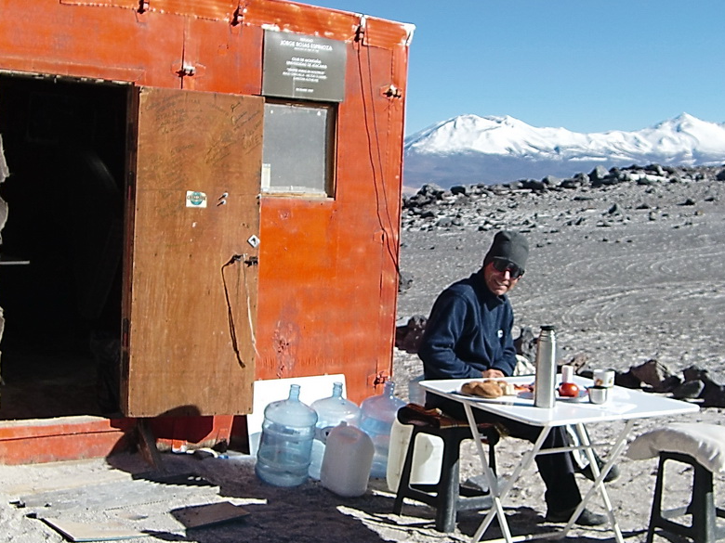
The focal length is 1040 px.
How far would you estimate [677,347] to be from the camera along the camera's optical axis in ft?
39.9

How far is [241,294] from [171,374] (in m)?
0.69

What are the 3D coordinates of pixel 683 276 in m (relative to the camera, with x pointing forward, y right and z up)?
(17.67, 5.44, -0.08)

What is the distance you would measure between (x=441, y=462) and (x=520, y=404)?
1.16 metres

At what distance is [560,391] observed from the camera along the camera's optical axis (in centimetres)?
503

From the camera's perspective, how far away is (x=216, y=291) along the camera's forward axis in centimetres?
676

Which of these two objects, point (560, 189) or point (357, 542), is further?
point (560, 189)

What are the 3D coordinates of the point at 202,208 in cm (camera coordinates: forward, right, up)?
(667, -102, 40)

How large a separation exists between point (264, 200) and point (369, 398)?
1.56 m

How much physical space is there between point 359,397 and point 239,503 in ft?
6.11

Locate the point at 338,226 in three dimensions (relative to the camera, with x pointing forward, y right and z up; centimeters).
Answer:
(757, -17, 32)

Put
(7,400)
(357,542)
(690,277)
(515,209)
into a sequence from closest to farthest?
1. (357,542)
2. (7,400)
3. (690,277)
4. (515,209)

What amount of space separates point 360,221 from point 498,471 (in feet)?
6.76

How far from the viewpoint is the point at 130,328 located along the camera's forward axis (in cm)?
653

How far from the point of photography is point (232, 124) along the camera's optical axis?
6.73 m

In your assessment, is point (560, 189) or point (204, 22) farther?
point (560, 189)

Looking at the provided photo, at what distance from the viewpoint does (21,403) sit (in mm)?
7750

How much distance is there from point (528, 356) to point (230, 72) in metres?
4.98

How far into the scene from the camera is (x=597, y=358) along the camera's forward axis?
11409mm

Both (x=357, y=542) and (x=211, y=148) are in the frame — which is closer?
(x=357, y=542)

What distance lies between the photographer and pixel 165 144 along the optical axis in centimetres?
652

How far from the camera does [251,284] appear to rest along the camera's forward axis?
6908 millimetres

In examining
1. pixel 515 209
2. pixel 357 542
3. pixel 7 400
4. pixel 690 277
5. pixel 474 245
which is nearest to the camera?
pixel 357 542
